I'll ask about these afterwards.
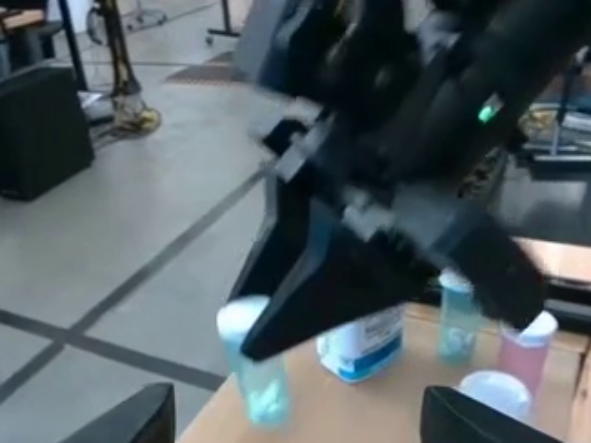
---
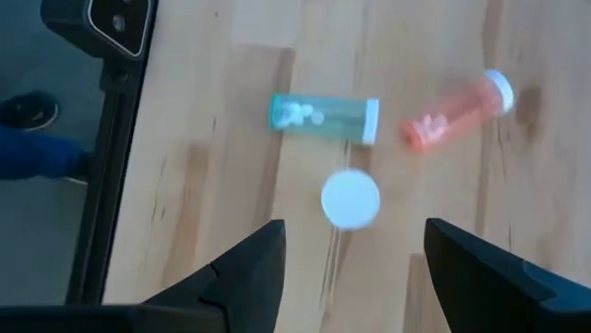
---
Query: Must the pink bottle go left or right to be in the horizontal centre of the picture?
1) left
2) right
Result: 1) left
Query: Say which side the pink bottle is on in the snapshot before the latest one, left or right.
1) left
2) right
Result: 2) right
